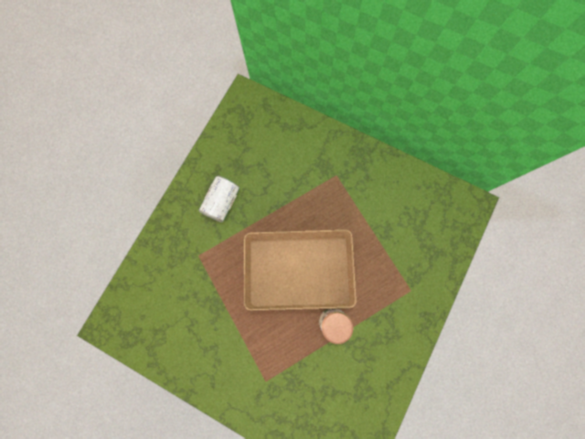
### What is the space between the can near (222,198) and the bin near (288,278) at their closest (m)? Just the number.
0.087

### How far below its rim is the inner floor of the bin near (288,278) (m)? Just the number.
0.097

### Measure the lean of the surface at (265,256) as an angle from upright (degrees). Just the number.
90

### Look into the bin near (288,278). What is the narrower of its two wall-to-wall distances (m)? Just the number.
0.186

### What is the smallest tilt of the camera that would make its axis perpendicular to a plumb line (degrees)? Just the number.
79

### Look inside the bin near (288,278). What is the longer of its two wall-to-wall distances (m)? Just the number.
0.268

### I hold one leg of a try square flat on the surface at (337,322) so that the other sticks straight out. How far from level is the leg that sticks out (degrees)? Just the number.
90

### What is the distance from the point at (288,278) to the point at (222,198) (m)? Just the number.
0.283

